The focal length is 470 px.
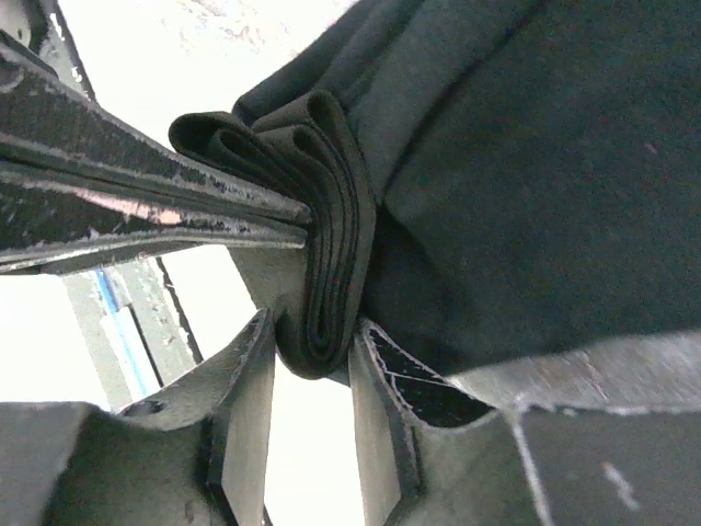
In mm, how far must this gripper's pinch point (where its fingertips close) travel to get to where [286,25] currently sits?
95

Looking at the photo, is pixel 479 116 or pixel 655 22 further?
pixel 479 116

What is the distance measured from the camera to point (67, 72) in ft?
0.814

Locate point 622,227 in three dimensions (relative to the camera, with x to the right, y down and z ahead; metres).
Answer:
(0.058, -0.008, 0.105)

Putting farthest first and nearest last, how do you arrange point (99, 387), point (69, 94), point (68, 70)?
1. point (99, 387)
2. point (68, 70)
3. point (69, 94)

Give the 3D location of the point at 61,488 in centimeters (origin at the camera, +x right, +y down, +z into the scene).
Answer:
(-1.9, 1.5, 3.0)

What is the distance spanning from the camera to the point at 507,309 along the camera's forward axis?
121mm

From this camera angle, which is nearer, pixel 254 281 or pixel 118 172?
pixel 118 172

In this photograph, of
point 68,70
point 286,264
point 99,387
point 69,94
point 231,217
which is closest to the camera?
point 69,94

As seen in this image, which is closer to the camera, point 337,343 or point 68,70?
point 337,343

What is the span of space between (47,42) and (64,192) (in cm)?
23.4

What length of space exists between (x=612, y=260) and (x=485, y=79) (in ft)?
0.163

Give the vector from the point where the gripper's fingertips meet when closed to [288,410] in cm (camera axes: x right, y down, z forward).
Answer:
(-1.3, 4.2, 4.0)

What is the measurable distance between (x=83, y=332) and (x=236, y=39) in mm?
222

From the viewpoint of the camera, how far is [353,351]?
120mm

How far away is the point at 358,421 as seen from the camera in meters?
0.109

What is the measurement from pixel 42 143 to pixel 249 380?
57 mm

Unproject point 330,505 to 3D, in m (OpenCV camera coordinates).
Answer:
(-0.008, 0.095, 0.185)

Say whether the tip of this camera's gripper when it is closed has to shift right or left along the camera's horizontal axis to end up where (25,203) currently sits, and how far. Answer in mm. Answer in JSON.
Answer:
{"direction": "left", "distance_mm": 46}

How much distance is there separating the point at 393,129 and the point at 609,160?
0.049m

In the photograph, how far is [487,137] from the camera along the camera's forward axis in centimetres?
11.7

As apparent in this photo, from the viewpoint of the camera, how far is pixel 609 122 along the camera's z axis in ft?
0.338

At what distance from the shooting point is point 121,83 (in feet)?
0.716

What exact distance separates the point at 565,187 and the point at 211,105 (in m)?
0.133

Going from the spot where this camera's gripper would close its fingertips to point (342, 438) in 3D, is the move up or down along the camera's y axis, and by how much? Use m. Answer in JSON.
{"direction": "down", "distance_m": 0.047}

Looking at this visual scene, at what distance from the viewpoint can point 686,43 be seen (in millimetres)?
93

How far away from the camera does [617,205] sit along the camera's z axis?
10.5 cm
